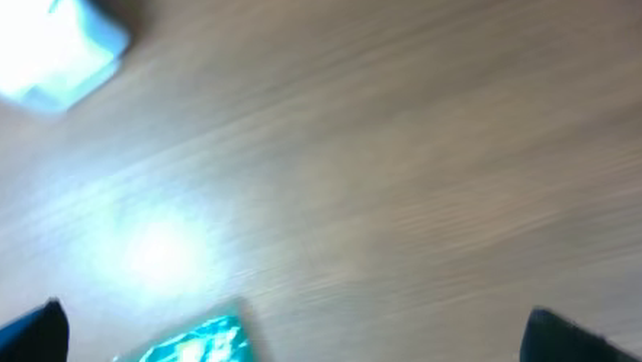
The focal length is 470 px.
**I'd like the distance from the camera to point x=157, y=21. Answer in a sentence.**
The range from the camera to point x=157, y=21 is 39.2 centimeters.

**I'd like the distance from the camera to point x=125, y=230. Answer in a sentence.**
The range from the camera to point x=125, y=230 is 39.4 centimeters.

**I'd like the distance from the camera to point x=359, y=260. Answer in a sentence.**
The range from the camera to point x=359, y=260 is 34.4 centimeters.

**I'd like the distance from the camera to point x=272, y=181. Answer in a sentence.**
The range from the camera to point x=272, y=181 is 36.3 centimeters.

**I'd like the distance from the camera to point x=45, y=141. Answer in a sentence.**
The range from the camera to point x=45, y=141 is 41.9 centimeters.

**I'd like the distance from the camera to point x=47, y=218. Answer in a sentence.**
The range from the camera to point x=47, y=218 is 41.6 centimeters.

